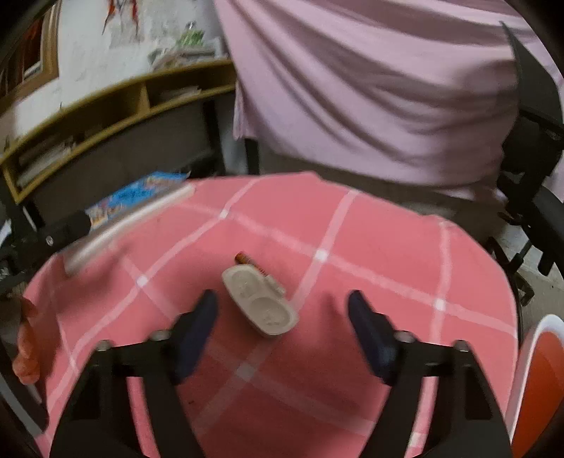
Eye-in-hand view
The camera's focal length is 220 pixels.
**How far back from the lens is the point at (302, 66)? (in centimeters) Tell me briefly.**
The point at (302, 66) sits about 64.8 centimetres away.

**From where this photo was taken, how far away is the pink checked cloth near (369, 247)? (in centimeters) Tell me briefly.**
It's about 16.5 centimetres away.

**I'd like the distance from the camera to the point at (392, 252). (in centimeters) Tell me briefly.**
Somewhere near 15.9 centimetres.

